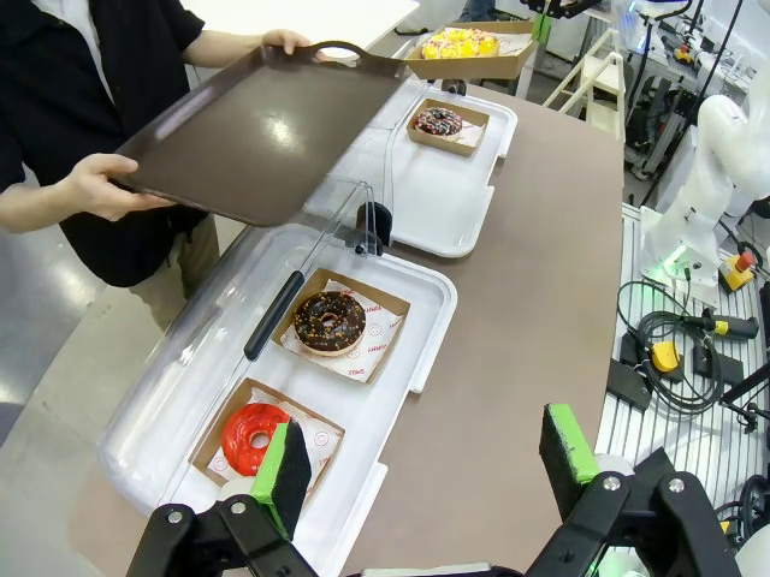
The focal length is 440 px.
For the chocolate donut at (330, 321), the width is 9.3 centimetres.
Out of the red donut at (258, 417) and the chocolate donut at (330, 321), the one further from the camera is the chocolate donut.
